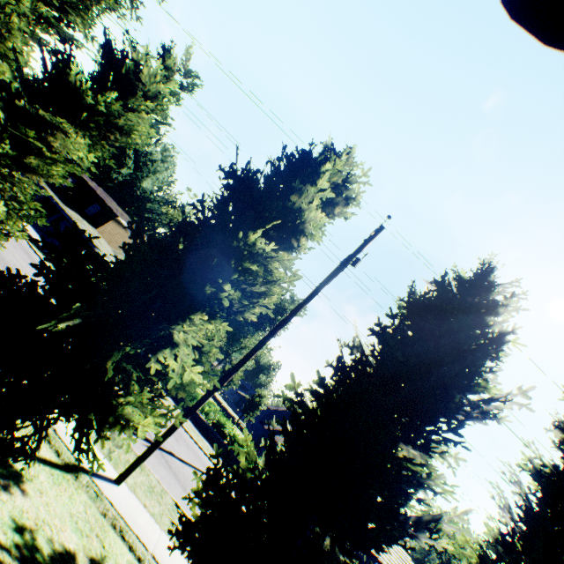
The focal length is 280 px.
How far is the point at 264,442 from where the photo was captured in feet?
19.5

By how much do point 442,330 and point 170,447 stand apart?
1281 centimetres

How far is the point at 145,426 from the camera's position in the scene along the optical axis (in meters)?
4.87

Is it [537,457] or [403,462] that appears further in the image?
[537,457]

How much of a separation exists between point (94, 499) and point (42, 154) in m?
8.25

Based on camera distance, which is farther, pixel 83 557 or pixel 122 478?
pixel 122 478

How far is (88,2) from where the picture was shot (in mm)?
9625

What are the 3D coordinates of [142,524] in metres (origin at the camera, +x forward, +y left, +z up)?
(6.87, 3.40, -5.91)

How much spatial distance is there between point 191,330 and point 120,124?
6278 millimetres

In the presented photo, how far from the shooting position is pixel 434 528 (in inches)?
200

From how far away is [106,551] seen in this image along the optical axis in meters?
5.50

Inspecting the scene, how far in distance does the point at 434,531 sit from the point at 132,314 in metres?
6.62

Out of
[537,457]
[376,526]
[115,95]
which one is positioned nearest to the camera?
[376,526]

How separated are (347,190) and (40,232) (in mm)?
32584

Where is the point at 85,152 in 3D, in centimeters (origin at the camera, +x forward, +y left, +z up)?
(749, 521, 343)

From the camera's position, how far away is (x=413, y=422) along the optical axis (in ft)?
21.3

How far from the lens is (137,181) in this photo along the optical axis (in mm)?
58938

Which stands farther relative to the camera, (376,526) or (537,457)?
(537,457)

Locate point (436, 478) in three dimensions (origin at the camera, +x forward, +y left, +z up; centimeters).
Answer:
(479, -262, -333)

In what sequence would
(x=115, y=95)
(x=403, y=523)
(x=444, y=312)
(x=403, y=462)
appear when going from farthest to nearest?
(x=115, y=95), (x=444, y=312), (x=403, y=462), (x=403, y=523)

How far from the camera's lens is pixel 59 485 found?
5.75 metres

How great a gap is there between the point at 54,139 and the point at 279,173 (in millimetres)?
5973

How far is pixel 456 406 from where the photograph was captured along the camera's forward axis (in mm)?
6102
